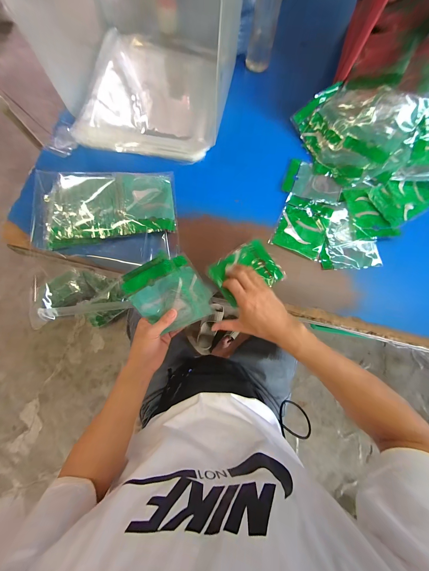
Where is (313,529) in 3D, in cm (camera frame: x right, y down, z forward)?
(10.5, 26.0, 22.2)

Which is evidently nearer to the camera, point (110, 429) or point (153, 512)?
point (153, 512)

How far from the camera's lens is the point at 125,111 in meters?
0.628

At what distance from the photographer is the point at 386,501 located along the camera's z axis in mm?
236

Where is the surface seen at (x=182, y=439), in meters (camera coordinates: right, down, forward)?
(-0.053, 0.257, 0.346)

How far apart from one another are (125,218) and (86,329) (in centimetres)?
89.9

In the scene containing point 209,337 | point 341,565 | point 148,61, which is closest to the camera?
point 341,565

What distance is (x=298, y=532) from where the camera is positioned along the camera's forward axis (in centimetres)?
21.5

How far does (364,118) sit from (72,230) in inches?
26.53

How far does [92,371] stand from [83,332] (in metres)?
0.212

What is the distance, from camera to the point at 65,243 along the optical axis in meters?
0.435

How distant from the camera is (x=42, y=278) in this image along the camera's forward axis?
42.89 inches

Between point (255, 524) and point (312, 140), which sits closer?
point (255, 524)

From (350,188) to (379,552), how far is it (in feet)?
1.907

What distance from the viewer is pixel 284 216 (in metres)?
0.474

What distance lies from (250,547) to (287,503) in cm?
7.5

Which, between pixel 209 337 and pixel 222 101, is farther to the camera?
pixel 209 337

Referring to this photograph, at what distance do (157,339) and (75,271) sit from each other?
3.249ft

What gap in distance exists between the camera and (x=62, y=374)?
3.625ft

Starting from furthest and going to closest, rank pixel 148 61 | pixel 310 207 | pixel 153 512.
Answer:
pixel 148 61 > pixel 310 207 > pixel 153 512

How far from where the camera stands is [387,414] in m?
0.285

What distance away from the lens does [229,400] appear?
0.446 m

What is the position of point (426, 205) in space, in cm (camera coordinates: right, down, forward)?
(48.8, -18.5, 48.0)
